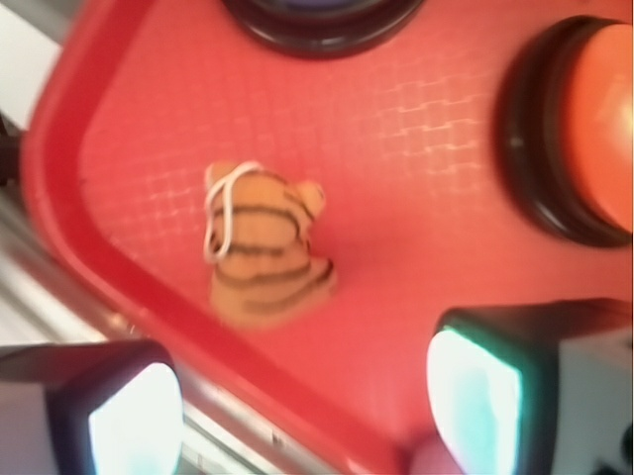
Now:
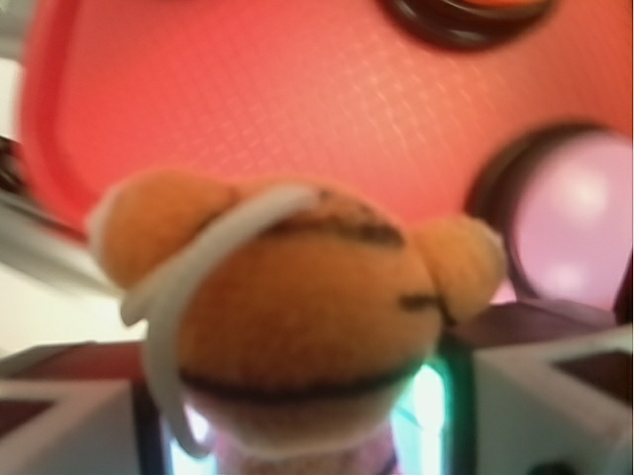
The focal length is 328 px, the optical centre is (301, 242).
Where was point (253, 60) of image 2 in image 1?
[374, 185]
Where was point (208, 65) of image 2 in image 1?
[322, 165]
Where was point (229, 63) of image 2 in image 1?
[347, 175]
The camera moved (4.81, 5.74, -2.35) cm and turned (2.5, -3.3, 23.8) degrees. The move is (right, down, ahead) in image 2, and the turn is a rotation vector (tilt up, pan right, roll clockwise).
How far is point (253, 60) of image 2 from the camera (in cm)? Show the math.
In image 1: (374, 185)
Lens distortion: small
Without the rotation = (374, 185) rotated by (-2.5, 3.3, -23.8) degrees = (366, 170)
Parallax in x = 366 − 253 = 113 px
Pixels from centre = 366 − 301 = 65 px
Depth = (focal length × move right − pixels from centre × move ahead) ÷ parallax = (328 × 4.81 − 65 × (-2.35)) ÷ 113 = (1577.68 − (-152.75)) ÷ 113 = 1730.43 ÷ 113 = 15.3 cm
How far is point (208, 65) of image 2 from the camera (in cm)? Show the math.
In image 1: (322, 165)
Lens distortion: small
Without the rotation = (322, 165) rotated by (-2.5, 3.3, -23.8) degrees = (310, 174)
Parallax in y = 174 − 65 = 109 px
Pixels from centre = 174 − 242 = -68 px
Depth = (focal length × move down − pixels from centre × move ahead) ÷ parallax = (328 × 5.74 − (-68) × (-2.35)) ÷ 109 = (1882.72 − 159.8) ÷ 109 = 1722.92 ÷ 109 = 15.8 cm
